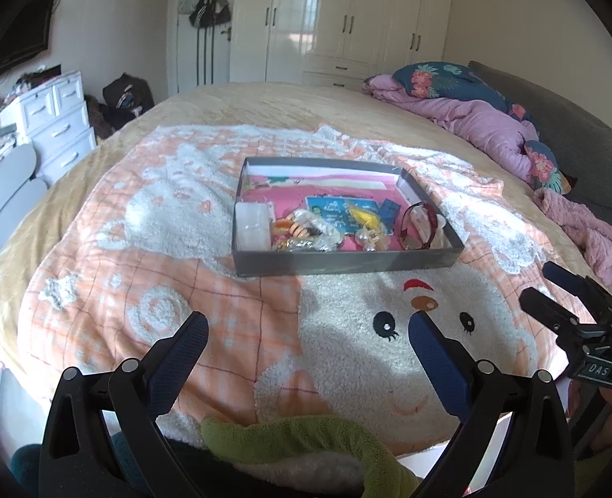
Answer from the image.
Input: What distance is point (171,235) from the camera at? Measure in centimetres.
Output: 29.5 centimetres.
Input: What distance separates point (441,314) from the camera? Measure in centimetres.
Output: 25.3 centimetres.
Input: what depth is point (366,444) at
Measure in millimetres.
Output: 119 millimetres.
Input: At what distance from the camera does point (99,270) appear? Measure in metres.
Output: 0.230 metres.
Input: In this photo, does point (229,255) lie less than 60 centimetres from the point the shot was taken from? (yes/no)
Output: Yes.
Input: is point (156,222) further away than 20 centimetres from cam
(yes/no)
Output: Yes.
